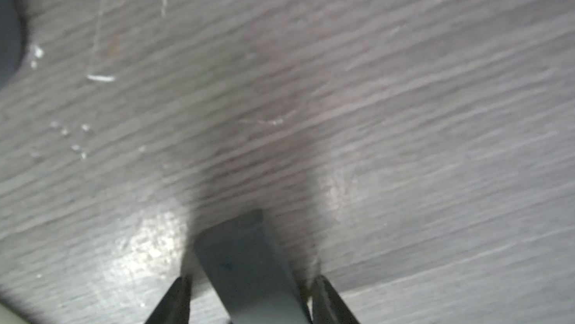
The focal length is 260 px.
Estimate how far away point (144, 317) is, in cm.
10.1
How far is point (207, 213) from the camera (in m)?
0.09
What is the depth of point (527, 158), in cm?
8.1
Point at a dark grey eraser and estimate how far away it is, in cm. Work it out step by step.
Pixel: (242, 257)
Edges: (221, 301), (289, 265)
Size in pixels = √((289 − 221)² + (301 − 265)²) = 77 px
Real size ≈ 2.5 cm
Depth = focal length × real size / size in pixels = 260 × 2.5 / 77 = 8.4 cm
